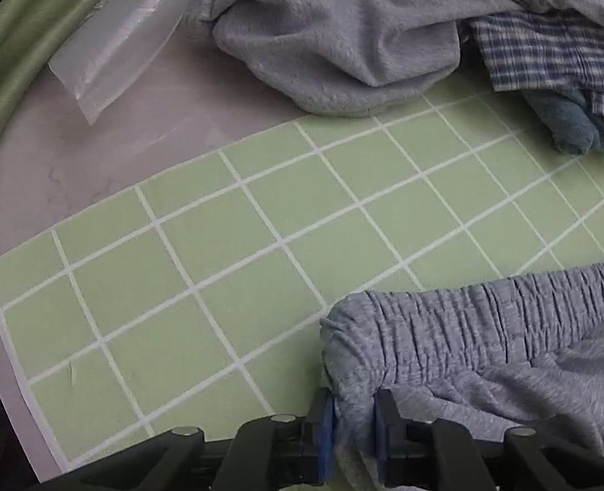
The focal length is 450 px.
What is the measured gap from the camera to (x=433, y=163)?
256mm

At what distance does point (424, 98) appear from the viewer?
28.2 cm

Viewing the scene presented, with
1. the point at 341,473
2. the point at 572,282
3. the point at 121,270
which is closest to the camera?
the point at 341,473

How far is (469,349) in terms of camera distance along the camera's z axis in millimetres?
186

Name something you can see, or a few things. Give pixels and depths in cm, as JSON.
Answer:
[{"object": "green grid mat", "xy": [209, 265], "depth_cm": 20.2}, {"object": "grey shorts", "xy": [595, 380], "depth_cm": 18.8}, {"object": "desk", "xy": [70, 156], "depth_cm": 21.6}]

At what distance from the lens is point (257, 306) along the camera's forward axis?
0.198 m

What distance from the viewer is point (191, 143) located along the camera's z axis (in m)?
0.231

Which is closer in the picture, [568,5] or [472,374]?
[472,374]

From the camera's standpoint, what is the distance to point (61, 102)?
231mm

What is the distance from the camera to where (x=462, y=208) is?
0.805 feet

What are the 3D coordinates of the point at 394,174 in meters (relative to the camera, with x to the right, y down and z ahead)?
(0.050, -0.040, 0.246)

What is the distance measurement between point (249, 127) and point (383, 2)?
113 mm

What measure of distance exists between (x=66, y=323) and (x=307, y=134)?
6.24 inches

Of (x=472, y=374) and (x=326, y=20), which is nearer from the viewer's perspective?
(x=472, y=374)

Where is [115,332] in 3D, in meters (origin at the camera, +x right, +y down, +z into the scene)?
(-0.081, 0.035, 0.181)

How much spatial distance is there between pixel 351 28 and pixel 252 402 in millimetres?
202

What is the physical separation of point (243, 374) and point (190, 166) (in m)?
0.108

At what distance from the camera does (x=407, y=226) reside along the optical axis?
0.232m
